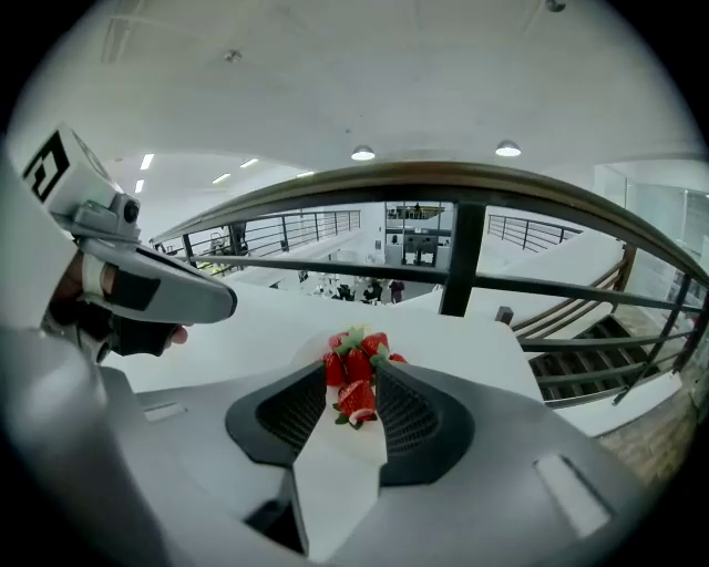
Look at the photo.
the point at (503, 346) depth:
0.185 m.
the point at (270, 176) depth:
5.450 m.
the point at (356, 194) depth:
0.342 m.
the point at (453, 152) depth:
4.533 m.
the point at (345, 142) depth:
4.218 m.
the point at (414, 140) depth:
4.144 m.
